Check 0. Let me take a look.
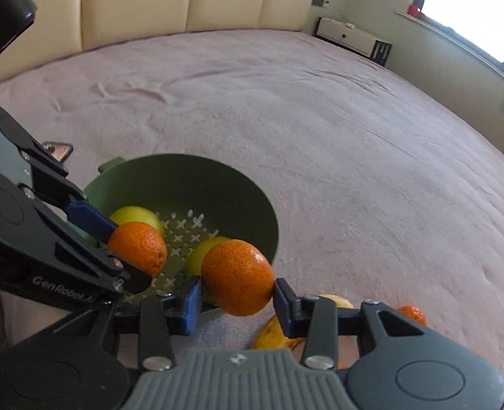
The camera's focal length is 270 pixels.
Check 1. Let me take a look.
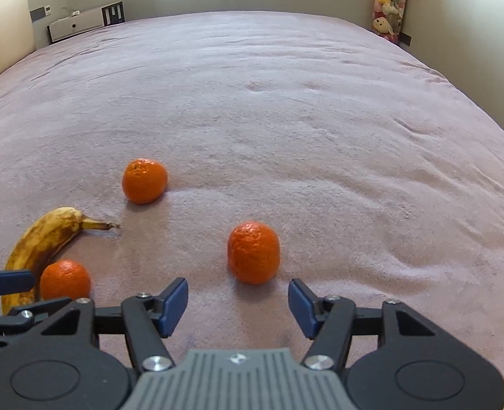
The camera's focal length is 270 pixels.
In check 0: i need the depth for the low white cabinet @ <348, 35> 1646 mm.
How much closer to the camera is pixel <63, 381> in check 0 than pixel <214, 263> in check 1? 182 mm.
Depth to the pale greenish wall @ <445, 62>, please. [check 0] 1530 mm.
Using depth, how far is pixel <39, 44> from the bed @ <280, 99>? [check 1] 2024 mm.
